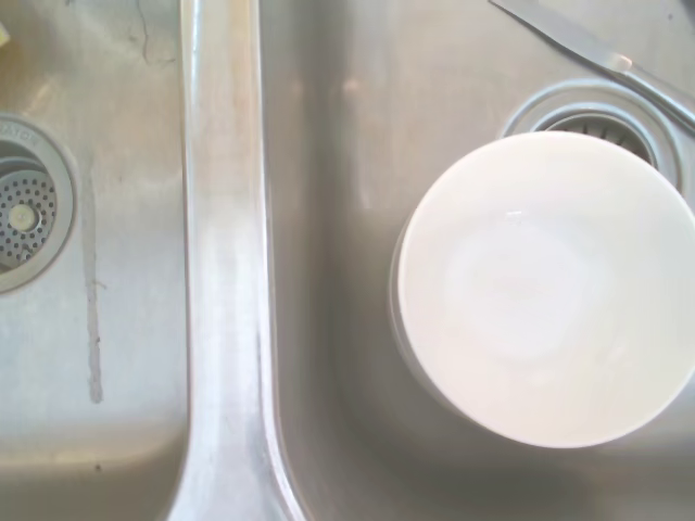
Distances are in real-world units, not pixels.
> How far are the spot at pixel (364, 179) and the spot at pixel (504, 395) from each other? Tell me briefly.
Close to 0.187m.
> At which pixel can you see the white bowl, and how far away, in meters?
(543, 287), 0.338m
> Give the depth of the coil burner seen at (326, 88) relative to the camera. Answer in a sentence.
I can't tell, because I don't see any coil burner.
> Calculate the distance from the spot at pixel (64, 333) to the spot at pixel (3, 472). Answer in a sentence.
The distance is about 0.095m.
